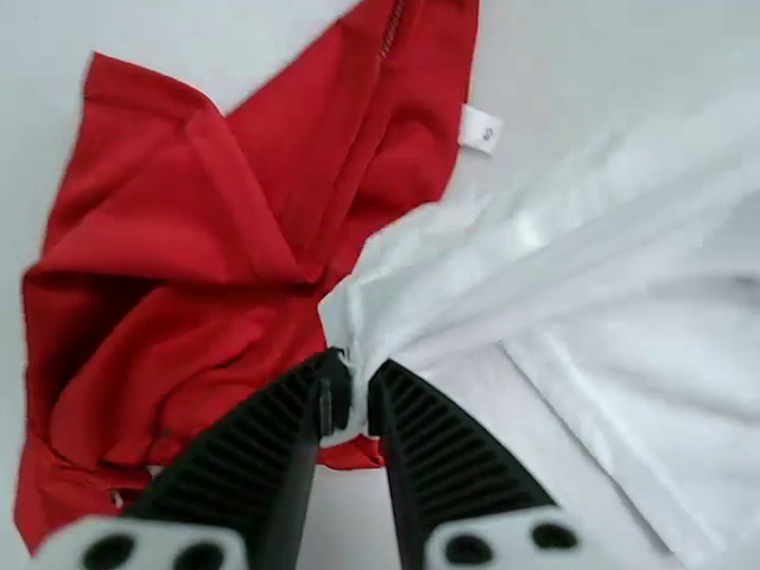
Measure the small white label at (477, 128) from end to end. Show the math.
Real size ≈ 1.6 cm
Edges: (461, 124), (500, 136)
Size in the image = √((500 − 461)² + (136 − 124)²) = 41 px
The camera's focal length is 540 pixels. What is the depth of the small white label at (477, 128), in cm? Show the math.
Distance = focal length × real size ÷ size in the image = 540 × 1.6 ÷ 41 = 21.1 cm
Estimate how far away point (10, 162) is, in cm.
25.9
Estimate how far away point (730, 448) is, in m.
0.22
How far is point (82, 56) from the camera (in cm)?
24.0
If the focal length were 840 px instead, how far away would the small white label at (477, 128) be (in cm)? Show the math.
Distance = focal length × real size ÷ size in the image = 840 × 1.6 ÷ 41 = 32.8 cm
